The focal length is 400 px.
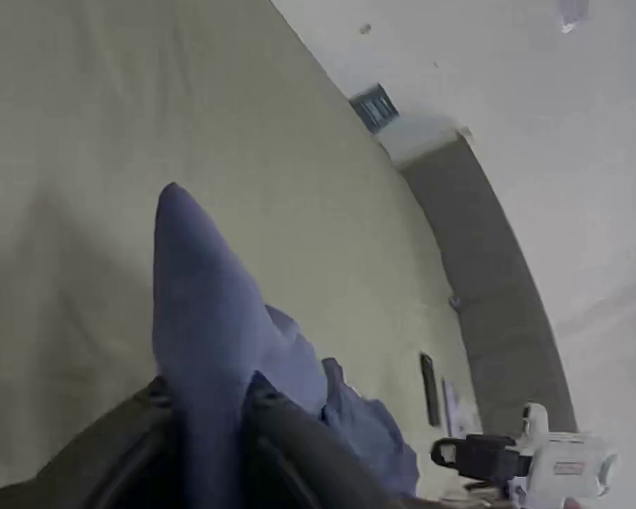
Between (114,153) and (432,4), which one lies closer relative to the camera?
(114,153)

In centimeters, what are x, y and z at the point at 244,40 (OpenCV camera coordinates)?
(-10.3, -33.9, 55.9)

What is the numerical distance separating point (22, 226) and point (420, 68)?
4.637 feet

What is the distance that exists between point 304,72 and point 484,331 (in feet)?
2.944

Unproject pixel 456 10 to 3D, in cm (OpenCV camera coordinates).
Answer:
(50.6, -77.4, 112.1)

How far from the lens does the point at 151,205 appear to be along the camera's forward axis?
255mm

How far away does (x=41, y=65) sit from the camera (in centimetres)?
19.0

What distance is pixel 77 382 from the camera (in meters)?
0.166

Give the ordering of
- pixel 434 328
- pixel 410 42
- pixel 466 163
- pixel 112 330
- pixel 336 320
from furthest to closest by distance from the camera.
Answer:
pixel 466 163, pixel 410 42, pixel 434 328, pixel 336 320, pixel 112 330

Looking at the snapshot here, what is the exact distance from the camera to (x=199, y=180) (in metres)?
0.317

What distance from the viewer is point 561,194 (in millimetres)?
2074

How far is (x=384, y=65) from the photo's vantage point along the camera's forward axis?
127.4cm

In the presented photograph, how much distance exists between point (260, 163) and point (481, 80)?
1.307 m

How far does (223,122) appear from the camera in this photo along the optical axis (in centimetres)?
38.8

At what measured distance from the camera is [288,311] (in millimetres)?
387

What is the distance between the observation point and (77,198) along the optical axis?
0.198 meters

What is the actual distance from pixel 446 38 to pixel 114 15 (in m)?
1.247

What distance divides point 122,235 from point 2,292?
0.090m

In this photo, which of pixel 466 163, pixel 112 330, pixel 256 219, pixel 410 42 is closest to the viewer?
pixel 112 330

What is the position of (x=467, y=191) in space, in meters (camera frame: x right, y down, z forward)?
(0.553, -0.212, 1.398)

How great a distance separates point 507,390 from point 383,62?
110.3 centimetres

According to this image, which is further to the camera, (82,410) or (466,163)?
(466,163)
